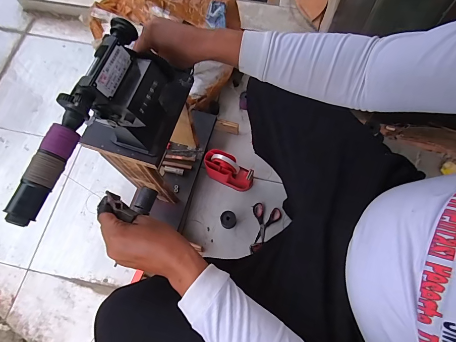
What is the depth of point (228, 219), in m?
0.801
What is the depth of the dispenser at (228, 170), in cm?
84.8
